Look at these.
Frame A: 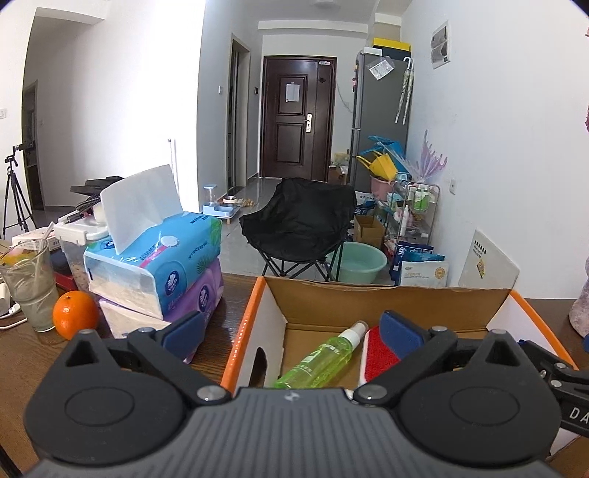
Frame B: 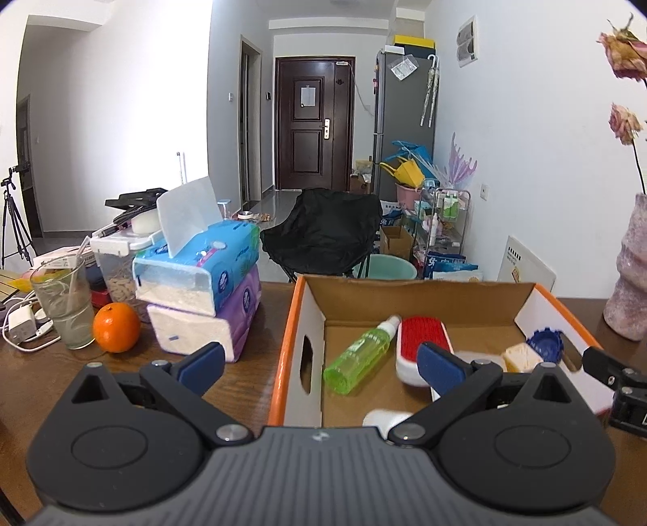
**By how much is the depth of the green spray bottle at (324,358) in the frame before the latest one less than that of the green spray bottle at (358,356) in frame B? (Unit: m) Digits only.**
0.05

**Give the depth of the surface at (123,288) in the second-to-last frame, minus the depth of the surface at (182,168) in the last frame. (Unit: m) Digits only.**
-2.11

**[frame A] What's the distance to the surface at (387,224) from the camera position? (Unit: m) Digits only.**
2.03

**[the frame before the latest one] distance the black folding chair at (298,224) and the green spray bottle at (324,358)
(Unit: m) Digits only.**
1.33

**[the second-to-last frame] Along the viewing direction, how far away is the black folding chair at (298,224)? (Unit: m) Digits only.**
1.55

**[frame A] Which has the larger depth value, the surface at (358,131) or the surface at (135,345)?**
surface at (358,131)

